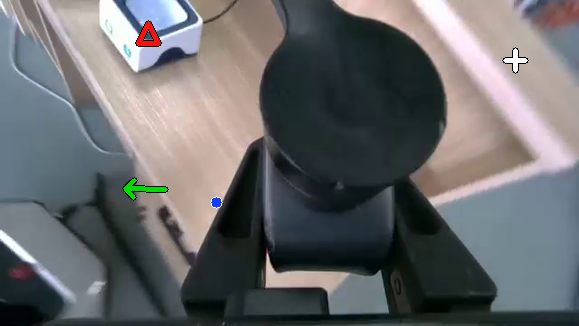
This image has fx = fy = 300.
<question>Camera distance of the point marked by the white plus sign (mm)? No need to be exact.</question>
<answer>311 mm from the camera.</answer>
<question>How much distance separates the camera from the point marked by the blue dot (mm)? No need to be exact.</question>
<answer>407 mm.</answer>
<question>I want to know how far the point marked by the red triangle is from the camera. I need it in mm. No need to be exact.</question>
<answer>Roughly 395 mm.</answer>
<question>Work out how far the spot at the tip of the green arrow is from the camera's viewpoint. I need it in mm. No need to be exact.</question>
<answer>Its depth is about 1000 mm.</answer>
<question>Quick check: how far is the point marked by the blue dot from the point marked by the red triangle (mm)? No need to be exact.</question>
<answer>The distance is about 246 mm.</answer>
